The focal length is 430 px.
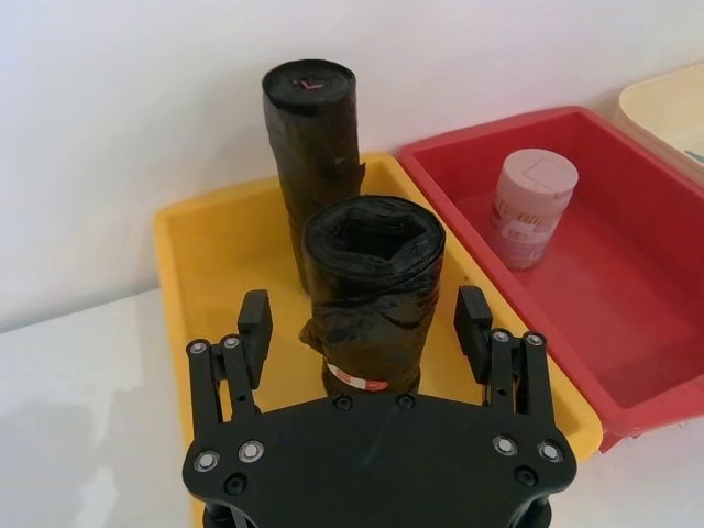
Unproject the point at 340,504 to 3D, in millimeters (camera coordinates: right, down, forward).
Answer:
(-2, 50, 90)

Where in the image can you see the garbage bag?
[372,292]

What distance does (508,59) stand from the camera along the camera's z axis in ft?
1.070

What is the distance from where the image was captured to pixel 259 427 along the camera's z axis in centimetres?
10.9

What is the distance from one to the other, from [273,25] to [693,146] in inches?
19.67

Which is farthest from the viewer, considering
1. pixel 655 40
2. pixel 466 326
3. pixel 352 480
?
pixel 655 40

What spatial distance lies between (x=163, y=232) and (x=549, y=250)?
0.297m

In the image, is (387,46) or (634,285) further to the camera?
(634,285)

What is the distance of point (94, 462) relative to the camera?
24.5 centimetres

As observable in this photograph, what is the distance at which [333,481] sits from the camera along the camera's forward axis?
9.5 centimetres

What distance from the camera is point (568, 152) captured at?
399mm

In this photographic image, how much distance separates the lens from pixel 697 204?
0.307 metres

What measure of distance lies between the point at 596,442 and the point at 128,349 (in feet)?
0.920

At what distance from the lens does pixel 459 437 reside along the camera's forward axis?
0.343 ft

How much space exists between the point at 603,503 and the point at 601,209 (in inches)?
9.61

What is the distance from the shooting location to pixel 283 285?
1.067 ft

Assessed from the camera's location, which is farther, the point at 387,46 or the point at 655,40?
the point at 655,40

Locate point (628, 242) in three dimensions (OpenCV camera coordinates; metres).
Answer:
(0.234, -0.018, 0.362)
